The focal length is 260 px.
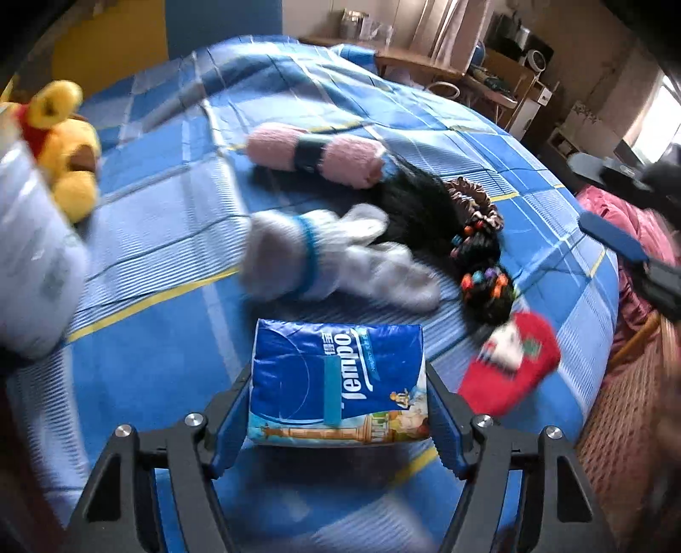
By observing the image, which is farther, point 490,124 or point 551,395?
point 490,124

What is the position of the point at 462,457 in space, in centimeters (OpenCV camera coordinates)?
(3.7, 4.7, 6.0)

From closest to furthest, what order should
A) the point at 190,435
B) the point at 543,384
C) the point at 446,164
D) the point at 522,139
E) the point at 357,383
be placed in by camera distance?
the point at 190,435
the point at 357,383
the point at 543,384
the point at 446,164
the point at 522,139

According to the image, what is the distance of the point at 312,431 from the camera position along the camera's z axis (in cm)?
8.4

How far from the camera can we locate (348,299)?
0.542 ft

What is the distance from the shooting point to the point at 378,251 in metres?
0.175

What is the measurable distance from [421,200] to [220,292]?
0.528 ft

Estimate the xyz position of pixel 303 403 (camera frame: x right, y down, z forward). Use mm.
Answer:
(-12, 38, 88)

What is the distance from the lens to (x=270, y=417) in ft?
0.280

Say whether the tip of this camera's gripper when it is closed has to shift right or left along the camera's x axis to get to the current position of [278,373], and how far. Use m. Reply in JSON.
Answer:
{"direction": "left", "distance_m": 0.022}

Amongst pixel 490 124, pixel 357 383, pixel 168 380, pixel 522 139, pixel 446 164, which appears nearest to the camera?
pixel 357 383

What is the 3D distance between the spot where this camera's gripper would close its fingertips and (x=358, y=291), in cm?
4.8

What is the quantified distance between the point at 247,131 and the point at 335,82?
0.670 ft

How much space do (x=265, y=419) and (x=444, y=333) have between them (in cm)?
12.4

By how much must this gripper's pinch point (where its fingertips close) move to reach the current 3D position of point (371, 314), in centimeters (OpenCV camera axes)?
(2.1, -2.4, 3.2)

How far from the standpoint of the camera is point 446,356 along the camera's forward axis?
0.502 feet

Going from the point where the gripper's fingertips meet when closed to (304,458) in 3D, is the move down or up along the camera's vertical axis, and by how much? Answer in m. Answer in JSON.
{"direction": "down", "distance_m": 0.047}

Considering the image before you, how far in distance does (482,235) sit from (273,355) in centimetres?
16.4

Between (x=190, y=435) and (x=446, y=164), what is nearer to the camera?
(x=190, y=435)

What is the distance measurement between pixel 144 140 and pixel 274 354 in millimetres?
365

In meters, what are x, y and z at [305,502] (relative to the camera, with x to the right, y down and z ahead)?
(-0.016, 0.103, 0.100)

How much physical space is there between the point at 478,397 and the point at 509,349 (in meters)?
0.041

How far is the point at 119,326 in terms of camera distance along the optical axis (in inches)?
5.15

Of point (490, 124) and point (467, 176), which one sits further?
point (490, 124)

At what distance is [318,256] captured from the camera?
0.428 feet

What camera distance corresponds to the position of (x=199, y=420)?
6.9 cm

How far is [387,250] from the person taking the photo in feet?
0.581
